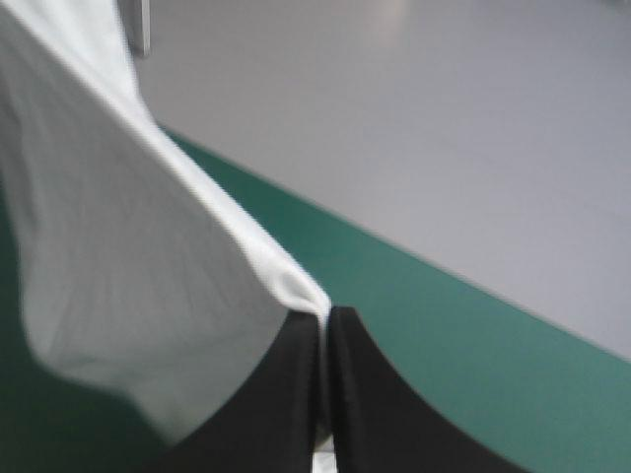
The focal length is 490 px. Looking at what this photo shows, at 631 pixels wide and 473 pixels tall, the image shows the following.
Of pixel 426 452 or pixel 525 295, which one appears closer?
pixel 426 452

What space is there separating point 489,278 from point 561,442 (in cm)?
26.1

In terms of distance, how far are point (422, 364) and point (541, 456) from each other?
176 mm

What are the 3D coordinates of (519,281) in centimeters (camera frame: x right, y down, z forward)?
(34.1, 11.3, 81.9)

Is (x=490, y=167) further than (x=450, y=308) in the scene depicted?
Yes

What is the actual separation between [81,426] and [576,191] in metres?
1.011

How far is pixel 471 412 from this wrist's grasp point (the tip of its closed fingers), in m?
0.589

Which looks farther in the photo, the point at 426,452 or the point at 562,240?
the point at 562,240

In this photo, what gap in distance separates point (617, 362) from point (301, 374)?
32.43 inches

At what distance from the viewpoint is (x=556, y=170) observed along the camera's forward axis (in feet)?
3.609

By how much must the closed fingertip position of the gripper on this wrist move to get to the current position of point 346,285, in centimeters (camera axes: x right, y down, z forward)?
(4.6, 7.4, 60.0)

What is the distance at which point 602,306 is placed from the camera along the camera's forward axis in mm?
821

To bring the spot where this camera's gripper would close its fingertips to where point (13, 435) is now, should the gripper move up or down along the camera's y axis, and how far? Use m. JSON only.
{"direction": "down", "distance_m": 0.189}

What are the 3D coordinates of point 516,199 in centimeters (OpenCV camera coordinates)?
(40.5, -2.8, 98.5)

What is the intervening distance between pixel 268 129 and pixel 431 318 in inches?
18.90

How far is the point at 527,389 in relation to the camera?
0.672 m

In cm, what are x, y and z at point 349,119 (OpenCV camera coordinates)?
(7.5, -20.4, 105.5)

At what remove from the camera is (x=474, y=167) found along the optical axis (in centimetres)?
103.2

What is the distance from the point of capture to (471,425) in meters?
0.618

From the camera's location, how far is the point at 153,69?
1.018 metres

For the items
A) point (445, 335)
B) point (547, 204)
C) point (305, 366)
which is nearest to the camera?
point (305, 366)

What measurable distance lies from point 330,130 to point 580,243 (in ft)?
1.735

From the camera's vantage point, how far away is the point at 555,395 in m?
0.676

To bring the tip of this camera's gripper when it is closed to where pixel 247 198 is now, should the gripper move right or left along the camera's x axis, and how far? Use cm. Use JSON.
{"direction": "left", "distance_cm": 11.1}

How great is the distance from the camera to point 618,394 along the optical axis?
2.298 ft

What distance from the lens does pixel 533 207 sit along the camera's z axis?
98.0 cm

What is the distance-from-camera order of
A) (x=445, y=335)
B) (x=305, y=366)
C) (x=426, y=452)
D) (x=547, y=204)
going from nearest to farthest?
(x=426, y=452)
(x=305, y=366)
(x=445, y=335)
(x=547, y=204)
